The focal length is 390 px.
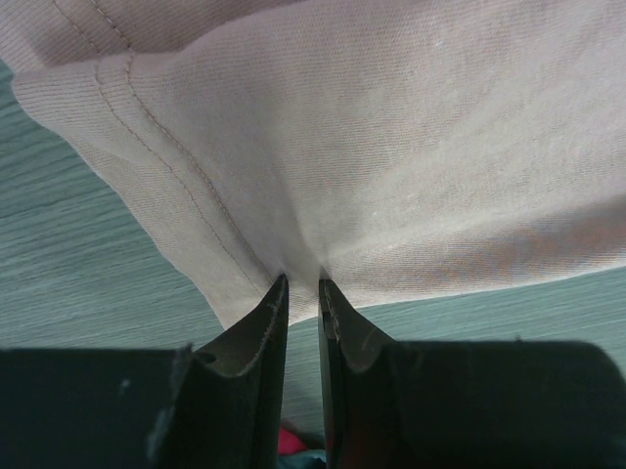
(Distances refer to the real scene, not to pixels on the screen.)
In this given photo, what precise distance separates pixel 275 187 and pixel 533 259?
106 millimetres

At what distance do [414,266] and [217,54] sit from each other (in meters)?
0.104

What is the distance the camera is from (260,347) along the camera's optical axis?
80 millimetres

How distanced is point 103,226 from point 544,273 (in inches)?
6.50

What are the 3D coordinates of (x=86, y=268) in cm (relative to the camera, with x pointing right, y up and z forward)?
(-8.6, -1.2, 14.3)

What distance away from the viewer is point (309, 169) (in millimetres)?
110

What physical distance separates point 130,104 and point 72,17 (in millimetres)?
19

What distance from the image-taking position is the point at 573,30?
9.0cm

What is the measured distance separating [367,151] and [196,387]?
3.28 inches

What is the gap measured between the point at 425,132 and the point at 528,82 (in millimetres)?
29

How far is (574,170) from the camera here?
12.2cm

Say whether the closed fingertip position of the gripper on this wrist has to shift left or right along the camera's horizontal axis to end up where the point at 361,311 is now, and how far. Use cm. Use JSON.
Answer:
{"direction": "right", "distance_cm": 2.4}

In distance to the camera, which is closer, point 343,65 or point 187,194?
point 343,65

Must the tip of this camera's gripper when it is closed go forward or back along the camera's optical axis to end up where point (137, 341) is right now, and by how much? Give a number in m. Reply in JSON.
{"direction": "forward", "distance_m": 0.034}

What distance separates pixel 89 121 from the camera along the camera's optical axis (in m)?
0.090

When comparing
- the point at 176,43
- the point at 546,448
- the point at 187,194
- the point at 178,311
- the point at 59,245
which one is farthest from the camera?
the point at 178,311

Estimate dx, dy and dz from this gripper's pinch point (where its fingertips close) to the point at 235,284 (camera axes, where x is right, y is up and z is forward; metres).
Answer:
(-0.028, -0.001, 0.002)

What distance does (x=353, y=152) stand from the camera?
106 millimetres

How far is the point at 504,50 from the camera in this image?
91mm

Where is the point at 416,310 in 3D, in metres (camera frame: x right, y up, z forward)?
(0.046, -0.033, 0.173)

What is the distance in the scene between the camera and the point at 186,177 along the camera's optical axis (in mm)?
108

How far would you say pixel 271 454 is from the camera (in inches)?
3.06

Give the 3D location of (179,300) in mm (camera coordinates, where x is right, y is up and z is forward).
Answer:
(-56, -27, 160)

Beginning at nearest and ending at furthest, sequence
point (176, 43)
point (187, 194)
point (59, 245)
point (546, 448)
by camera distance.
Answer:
point (546, 448), point (176, 43), point (187, 194), point (59, 245)

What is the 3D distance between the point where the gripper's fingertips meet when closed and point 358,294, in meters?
0.024

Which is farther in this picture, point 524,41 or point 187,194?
point 187,194
